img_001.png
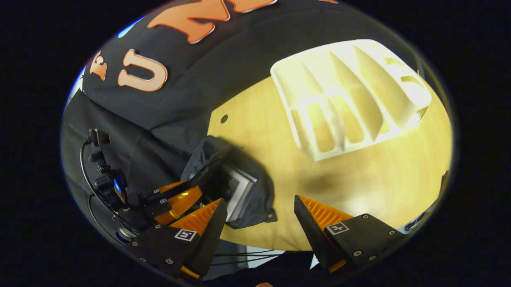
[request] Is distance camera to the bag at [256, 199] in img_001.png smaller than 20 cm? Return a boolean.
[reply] false
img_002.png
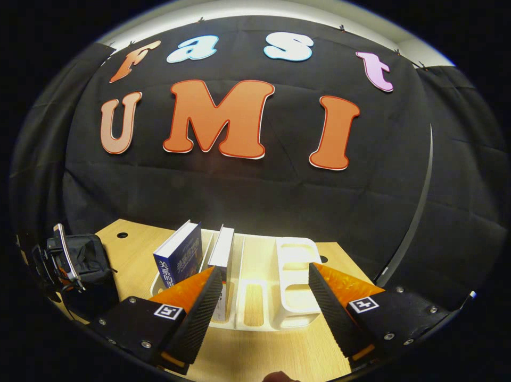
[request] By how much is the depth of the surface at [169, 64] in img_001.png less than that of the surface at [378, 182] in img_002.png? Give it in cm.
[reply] 22.8 cm
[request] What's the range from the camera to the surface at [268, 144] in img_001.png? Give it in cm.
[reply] 44.1 cm
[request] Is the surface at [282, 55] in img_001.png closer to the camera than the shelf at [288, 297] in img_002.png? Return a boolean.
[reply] false
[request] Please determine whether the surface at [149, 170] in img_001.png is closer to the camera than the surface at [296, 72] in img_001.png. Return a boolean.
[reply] false
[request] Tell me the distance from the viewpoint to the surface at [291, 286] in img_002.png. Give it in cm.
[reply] 28.4 cm
